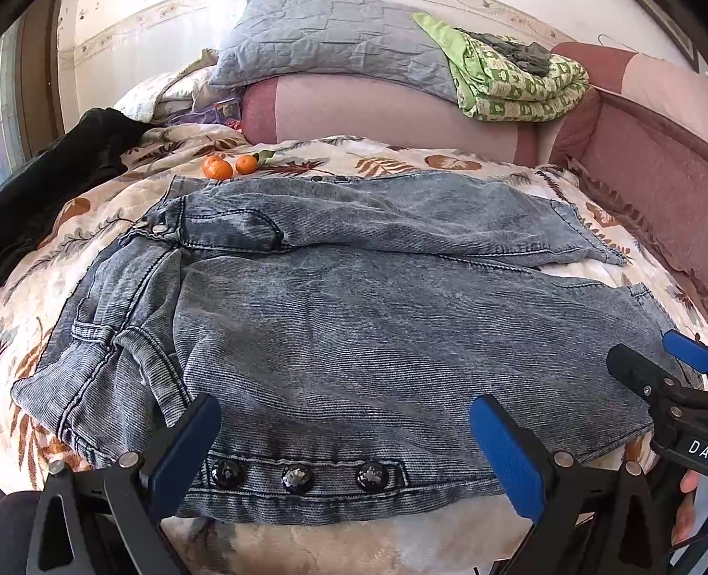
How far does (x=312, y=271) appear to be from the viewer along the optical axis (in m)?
0.219

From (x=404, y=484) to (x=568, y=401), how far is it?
4.59 inches

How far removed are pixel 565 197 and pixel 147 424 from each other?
0.731 metres

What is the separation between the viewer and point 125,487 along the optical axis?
43 millimetres

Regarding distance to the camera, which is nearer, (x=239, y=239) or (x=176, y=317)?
(x=176, y=317)

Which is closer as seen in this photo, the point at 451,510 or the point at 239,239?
the point at 451,510

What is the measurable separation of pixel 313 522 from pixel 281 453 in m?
0.035

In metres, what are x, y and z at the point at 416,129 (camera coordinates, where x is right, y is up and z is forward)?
(0.151, 0.383, 0.630)

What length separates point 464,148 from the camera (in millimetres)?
656

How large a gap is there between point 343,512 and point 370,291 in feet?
0.461

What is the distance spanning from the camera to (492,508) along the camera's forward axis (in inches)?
4.10

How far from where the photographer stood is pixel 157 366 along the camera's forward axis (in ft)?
0.379

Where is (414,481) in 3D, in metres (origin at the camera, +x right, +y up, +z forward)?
(0.027, -0.082, 0.104)

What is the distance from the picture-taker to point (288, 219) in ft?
0.724

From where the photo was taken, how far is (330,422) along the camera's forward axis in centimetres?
12.0

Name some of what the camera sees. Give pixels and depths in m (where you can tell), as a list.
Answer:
- black garment (42,189)
- grey quilt (335,40)
- leaf-patterned blanket (393,162): 0.456 m
- green patterned blanket (513,83)

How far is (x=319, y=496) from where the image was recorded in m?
0.099

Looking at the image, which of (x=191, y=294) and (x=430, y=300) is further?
(x=430, y=300)
